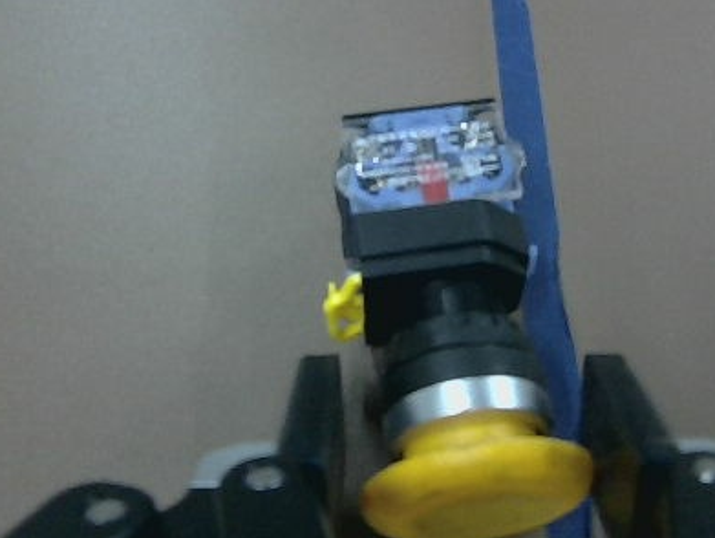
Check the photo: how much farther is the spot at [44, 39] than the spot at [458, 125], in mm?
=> 52
